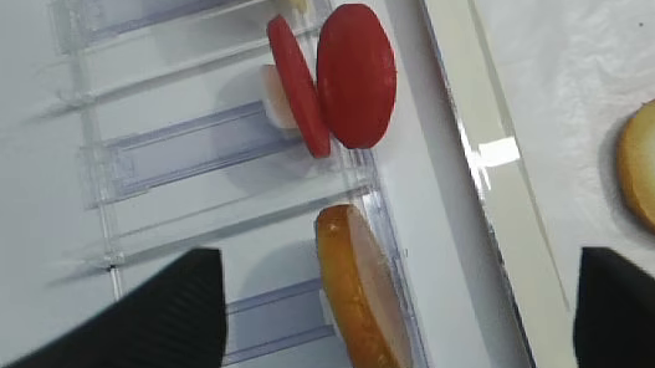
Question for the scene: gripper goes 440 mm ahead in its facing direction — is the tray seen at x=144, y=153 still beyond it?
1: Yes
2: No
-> 2
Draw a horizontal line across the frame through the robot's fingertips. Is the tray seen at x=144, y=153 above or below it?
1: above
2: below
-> 1
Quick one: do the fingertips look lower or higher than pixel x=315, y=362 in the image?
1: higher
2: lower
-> 1
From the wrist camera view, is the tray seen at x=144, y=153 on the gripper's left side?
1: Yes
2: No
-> 1
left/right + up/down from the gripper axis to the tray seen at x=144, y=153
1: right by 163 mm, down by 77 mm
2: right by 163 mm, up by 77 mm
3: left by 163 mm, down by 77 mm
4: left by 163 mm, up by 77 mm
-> 3
